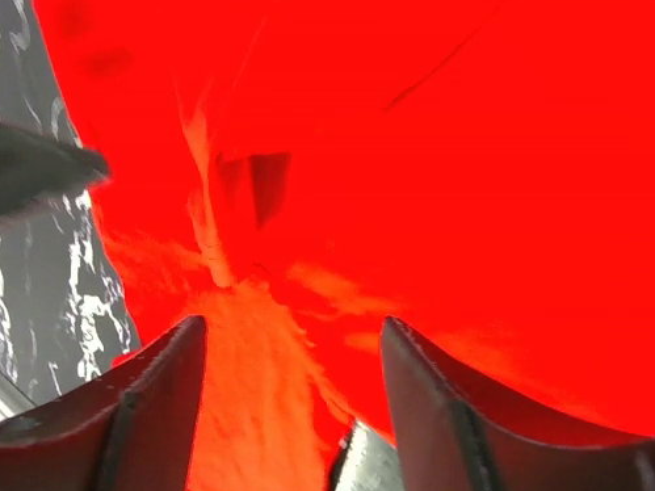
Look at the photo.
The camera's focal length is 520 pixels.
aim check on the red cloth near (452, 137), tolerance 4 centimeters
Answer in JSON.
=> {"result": false}
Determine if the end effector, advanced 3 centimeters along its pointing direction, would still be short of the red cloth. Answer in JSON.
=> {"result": true}
